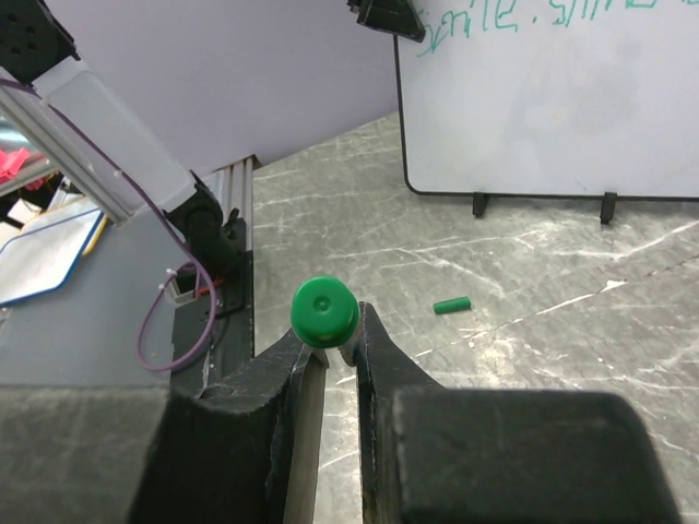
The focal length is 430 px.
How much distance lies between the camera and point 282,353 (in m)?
0.099

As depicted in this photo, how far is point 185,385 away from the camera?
54.3 centimetres

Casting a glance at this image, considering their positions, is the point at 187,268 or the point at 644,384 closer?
the point at 644,384

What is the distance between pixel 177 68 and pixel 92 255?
0.396 meters

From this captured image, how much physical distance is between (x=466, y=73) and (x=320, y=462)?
1.548 feet

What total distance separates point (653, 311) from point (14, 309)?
101.2cm

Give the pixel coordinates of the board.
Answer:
(545, 109)

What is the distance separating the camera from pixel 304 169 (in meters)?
0.787

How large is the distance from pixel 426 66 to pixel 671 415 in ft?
1.485

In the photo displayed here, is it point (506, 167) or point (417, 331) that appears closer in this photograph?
point (417, 331)

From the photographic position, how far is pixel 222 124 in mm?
823

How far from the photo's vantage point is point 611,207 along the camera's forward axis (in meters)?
0.491

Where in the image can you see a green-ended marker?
(323, 310)

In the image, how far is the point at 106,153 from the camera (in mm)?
492

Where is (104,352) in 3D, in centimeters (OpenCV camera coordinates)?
(-38.1, 13.9, 63.9)

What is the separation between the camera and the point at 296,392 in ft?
0.256

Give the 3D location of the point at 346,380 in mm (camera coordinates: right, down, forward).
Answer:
(-13, 134, 479)

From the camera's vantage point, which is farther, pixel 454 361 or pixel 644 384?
pixel 454 361

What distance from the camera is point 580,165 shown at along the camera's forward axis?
1.652 ft
